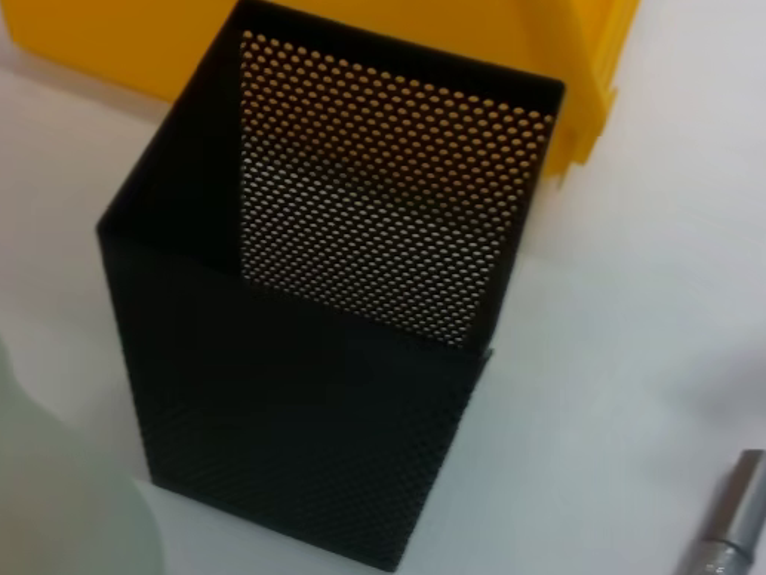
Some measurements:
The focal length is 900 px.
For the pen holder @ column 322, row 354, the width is 7 centimetres.
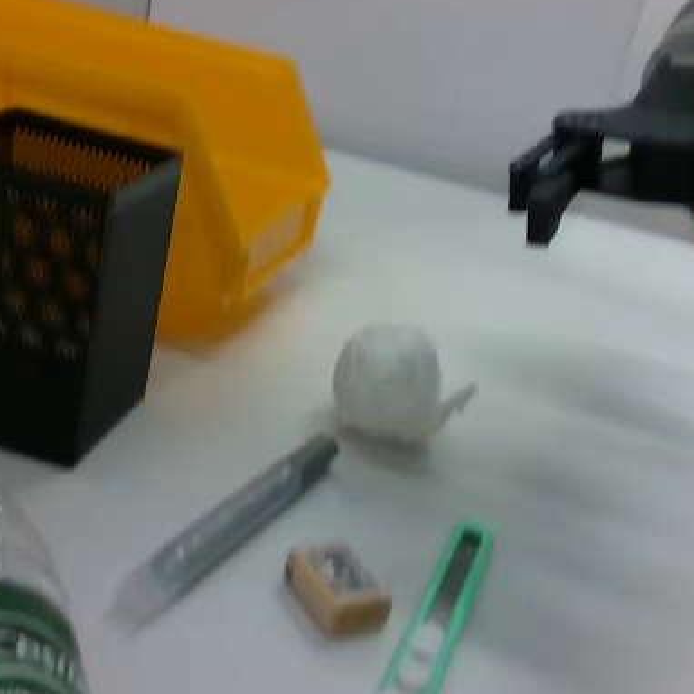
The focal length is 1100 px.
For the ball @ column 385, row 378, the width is 5 centimetres.
